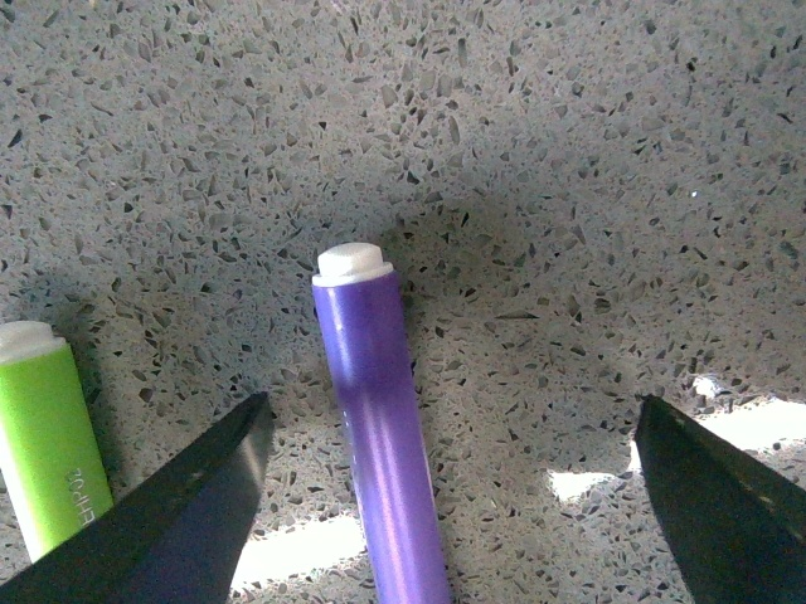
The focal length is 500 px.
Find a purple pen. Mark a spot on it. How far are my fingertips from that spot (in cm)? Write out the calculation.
Where the fingertips would meet: pixel (447, 415), depth ~ 10.2 cm
Purple pen: pixel (359, 308), depth ~ 8.8 cm
Ahead = object depth - fingertip depth = 8.8 - 10.2 = -1.4 cm
Right of the fingertips ~ -1.7 cm
Down from the fingertips ~ -2.1 cm
Straight-line distance = sqrt(ahead**2 + right**2 + down**2) = sqrt((-1.4)**2 + (-1.7)**2 + (-2.1)**2) = 3.0 cm
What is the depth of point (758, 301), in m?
0.100
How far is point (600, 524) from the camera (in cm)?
10.8
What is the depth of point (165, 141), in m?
0.095
